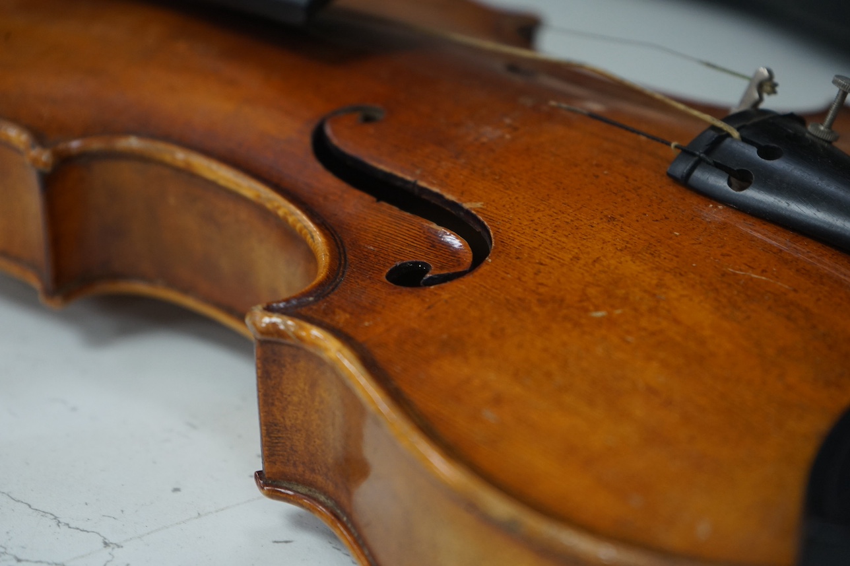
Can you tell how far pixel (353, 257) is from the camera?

Around 257 millimeters.

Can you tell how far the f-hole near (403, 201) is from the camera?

Around 290 millimeters.

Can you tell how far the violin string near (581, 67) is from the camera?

Around 316 millimeters.

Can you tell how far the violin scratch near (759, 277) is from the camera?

Around 247 millimeters.

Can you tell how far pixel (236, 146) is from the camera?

Around 299 millimeters.

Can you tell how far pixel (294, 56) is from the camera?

Around 335 millimeters.

